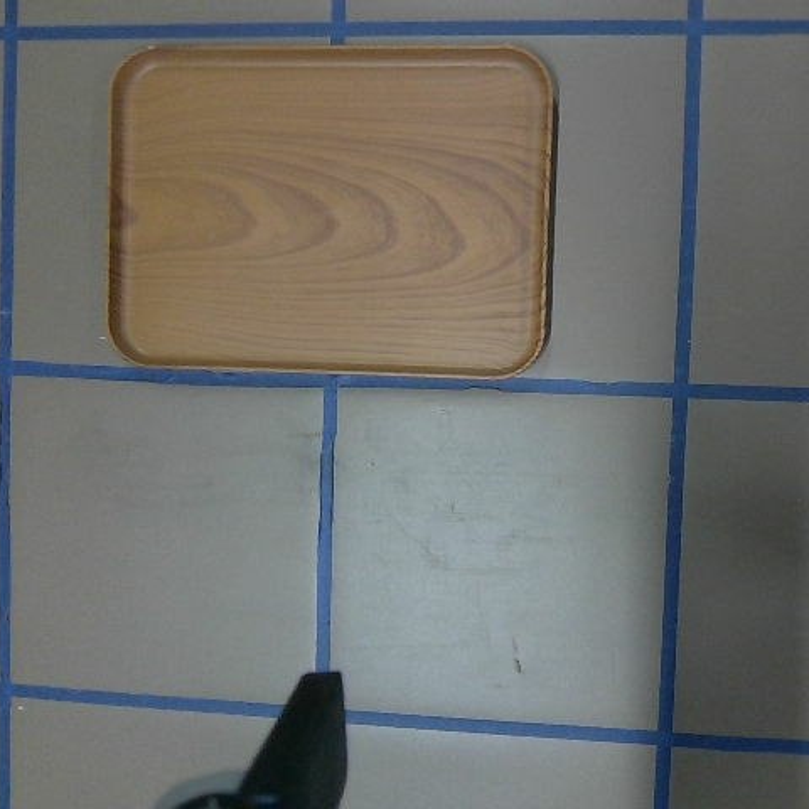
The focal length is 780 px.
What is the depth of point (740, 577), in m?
0.526
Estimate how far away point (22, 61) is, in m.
0.553
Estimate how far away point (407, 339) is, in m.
0.537
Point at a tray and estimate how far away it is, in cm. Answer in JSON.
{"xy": [332, 211], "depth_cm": 53.7}
